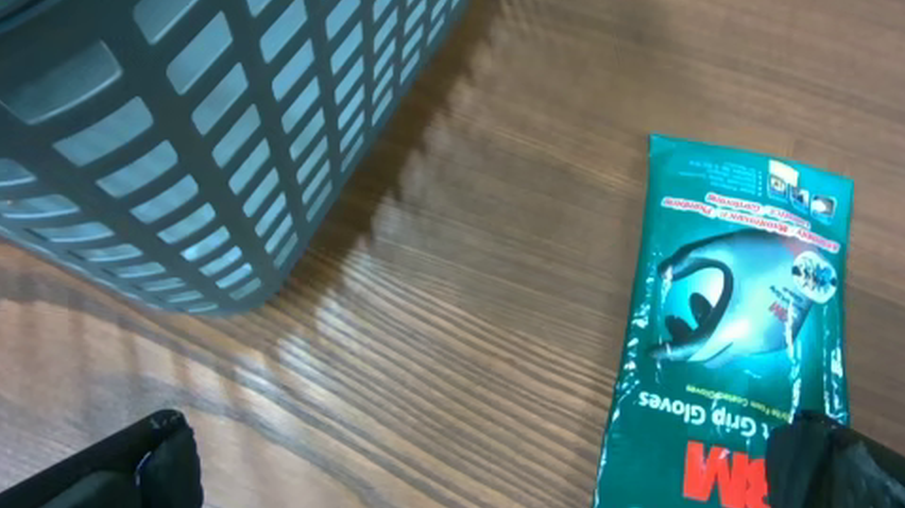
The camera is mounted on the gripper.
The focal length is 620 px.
Measuring the teal packet @ column 732, row 354's sideways offset from the gripper along the camera's right-to-left axis, is it negative or positive? Negative
Should a rope on the basket @ column 161, row 42 be pulled rightwards to centre it in the frame? Yes
Measuring sideways from the basket @ column 161, row 42, which edge of the frame, right or left, could a ruler reach in the shortest distance? Left
